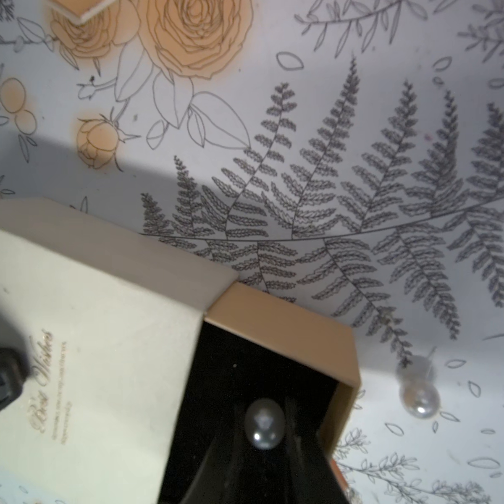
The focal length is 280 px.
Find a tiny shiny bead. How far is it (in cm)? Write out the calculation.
Location: (264, 422)
Opposite edges: (244, 424), (284, 424)
Apparent size = 284 − 244 = 40 px
Actual size ≈ 1.1 cm
Depth = focal length × actual size ÷ apparent size = 280 × 1.1 ÷ 40 = 7.7 cm
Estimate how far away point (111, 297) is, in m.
0.08
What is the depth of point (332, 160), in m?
0.10
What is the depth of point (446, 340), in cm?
10.4
